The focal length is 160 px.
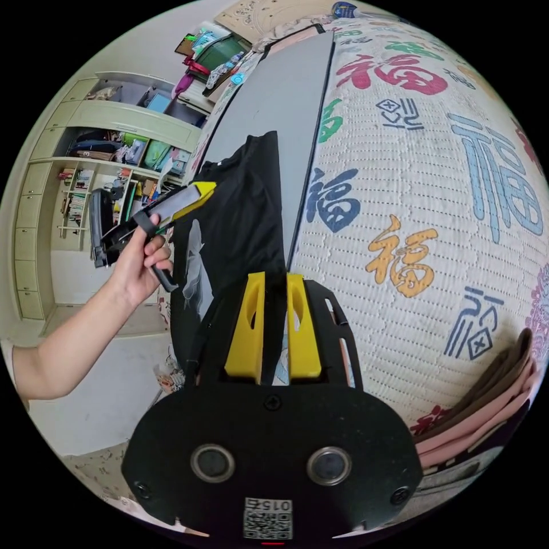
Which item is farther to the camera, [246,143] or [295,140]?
[246,143]

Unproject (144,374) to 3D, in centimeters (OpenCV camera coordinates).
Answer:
(-161.9, 115.6, 138.6)

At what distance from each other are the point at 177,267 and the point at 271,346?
501 millimetres

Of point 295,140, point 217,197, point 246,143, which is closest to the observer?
point 295,140

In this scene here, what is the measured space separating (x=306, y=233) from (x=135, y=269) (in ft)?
0.862

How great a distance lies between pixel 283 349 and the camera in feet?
0.767

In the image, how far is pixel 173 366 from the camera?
151.3 cm

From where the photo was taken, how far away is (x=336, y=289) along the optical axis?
0.184 meters

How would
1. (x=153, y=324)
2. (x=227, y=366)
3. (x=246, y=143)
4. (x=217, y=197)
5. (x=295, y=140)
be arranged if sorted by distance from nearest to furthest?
(x=227, y=366), (x=295, y=140), (x=246, y=143), (x=217, y=197), (x=153, y=324)

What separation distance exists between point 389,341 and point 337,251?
11.9 cm

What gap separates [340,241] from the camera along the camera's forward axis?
17.9 cm

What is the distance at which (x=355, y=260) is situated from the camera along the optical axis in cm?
16.8

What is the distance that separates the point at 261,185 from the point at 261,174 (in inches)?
0.91

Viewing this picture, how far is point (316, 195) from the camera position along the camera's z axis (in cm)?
19.9

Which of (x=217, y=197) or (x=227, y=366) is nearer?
(x=227, y=366)

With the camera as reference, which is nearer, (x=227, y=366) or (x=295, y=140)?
(x=227, y=366)

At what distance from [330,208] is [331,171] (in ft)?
0.186

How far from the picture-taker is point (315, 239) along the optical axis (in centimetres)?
20.2

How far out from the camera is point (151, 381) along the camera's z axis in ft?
4.372

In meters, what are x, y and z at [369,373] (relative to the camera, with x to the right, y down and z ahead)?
(0.112, 0.110, 0.155)

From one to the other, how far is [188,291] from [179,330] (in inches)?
7.90

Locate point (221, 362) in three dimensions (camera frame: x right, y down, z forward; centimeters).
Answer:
(-2.3, 3.5, 6.2)

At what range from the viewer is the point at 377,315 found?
0.504 ft
